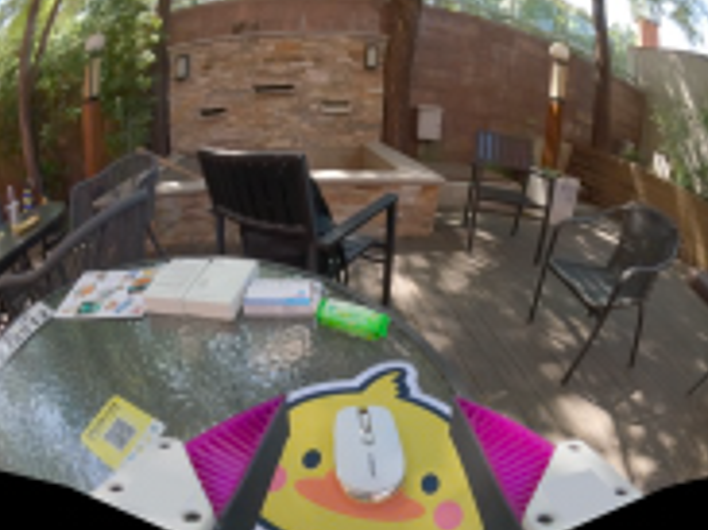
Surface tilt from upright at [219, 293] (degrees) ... 87
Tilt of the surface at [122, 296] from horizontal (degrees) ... 1
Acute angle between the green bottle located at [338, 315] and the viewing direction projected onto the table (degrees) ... 69
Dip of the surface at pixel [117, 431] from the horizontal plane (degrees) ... 0
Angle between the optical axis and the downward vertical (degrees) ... 61
